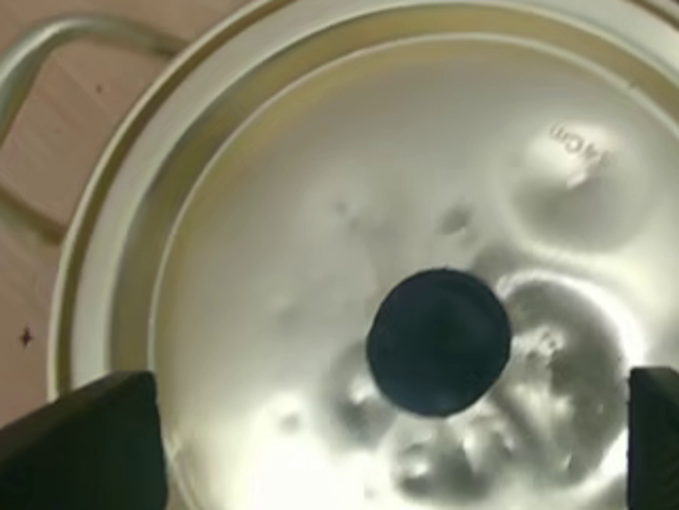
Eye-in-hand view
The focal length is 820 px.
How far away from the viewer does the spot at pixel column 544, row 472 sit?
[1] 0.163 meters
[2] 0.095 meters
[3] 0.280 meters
[1]

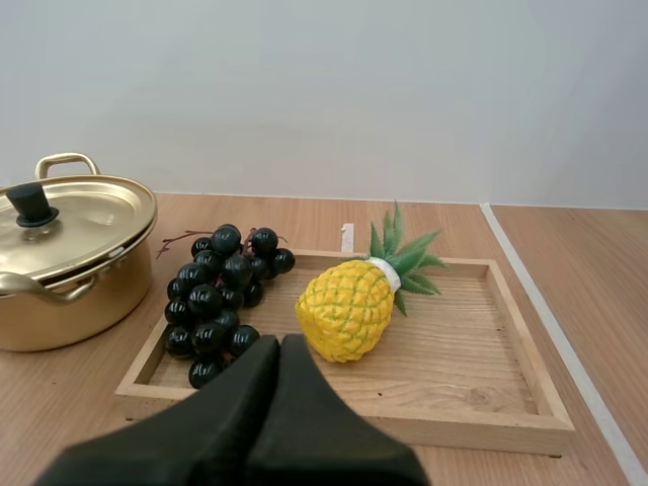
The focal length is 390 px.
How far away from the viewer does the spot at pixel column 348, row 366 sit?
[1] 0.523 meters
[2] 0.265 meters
[2]

